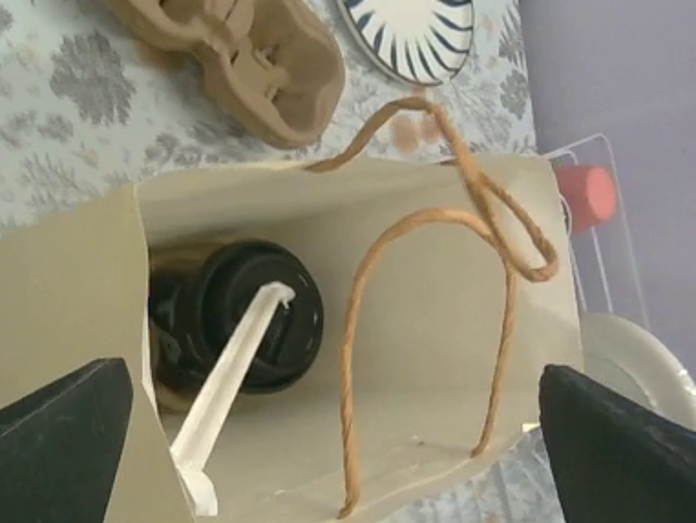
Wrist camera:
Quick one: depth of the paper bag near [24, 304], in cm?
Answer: The depth is 26.0 cm.
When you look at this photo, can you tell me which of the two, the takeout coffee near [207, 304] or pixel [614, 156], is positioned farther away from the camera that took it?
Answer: Pixel [614, 156] lies farther out.
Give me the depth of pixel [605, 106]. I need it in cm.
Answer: 85.4 cm from the camera.
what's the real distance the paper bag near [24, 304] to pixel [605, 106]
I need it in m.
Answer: It comes to 0.755 m.
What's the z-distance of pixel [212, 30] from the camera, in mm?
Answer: Roughly 482 mm from the viewpoint.
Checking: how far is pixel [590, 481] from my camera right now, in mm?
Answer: The camera is 118 mm from pixel [590, 481].
